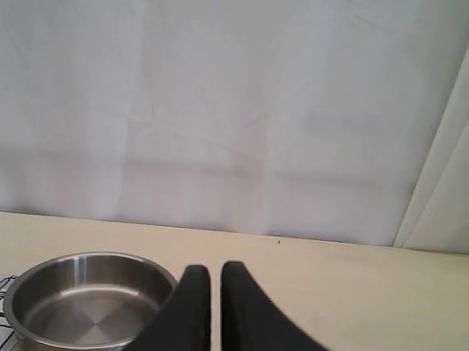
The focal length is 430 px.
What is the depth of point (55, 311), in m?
0.490
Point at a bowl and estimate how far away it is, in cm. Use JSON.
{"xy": [78, 307], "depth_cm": 50.3}
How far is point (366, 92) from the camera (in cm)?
65.1
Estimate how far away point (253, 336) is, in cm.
7.8
